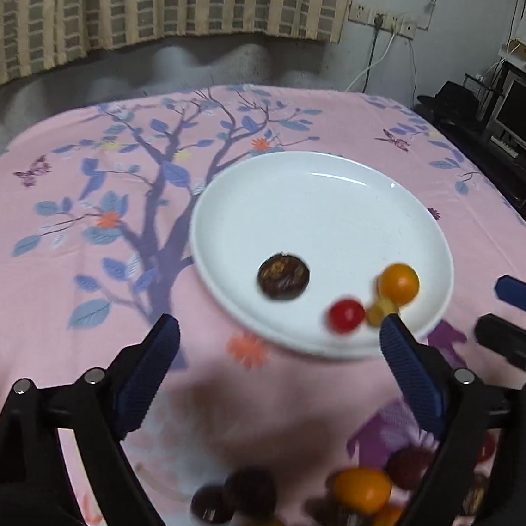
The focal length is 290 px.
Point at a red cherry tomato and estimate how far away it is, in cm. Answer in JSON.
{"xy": [345, 315], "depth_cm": 19.8}
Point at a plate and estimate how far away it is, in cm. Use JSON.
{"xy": [330, 211], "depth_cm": 31.3}
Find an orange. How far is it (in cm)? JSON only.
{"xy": [397, 282], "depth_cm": 22.1}
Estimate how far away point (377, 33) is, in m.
0.852
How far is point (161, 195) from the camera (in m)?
0.297
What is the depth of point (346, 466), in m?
0.149
